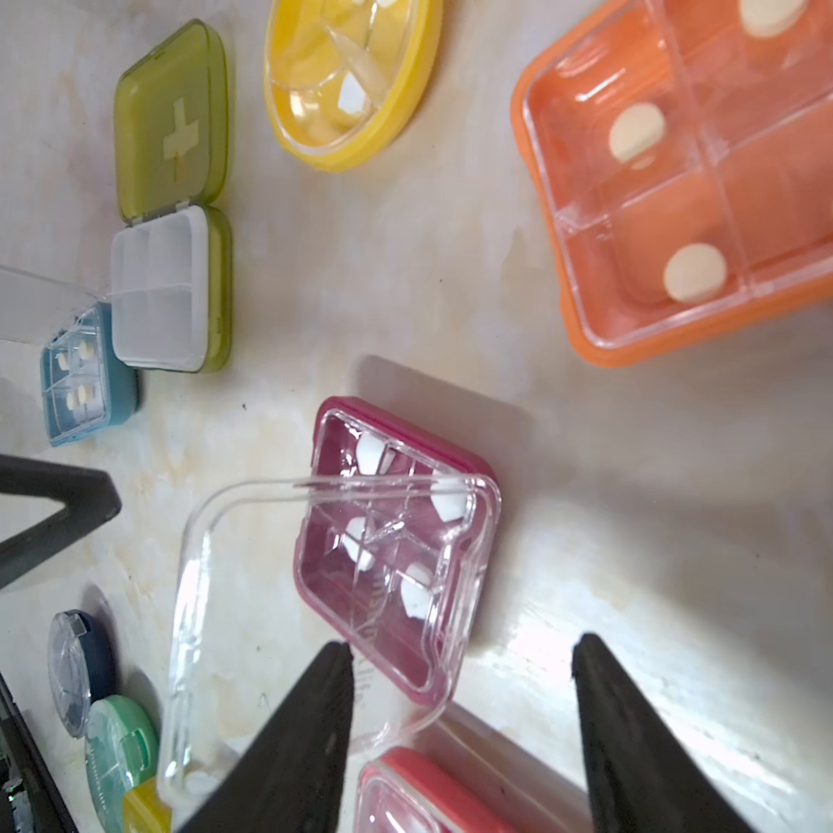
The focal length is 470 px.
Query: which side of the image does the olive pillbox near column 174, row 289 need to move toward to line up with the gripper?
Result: right
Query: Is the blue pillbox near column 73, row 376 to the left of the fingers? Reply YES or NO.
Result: YES
